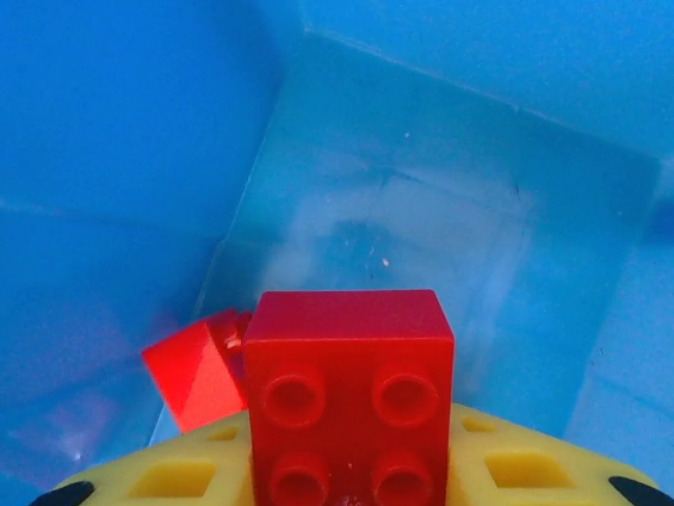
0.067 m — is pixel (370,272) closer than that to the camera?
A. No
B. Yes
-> A.
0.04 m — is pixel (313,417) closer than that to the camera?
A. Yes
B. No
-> B.
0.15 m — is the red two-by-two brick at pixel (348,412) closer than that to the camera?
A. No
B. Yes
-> B.
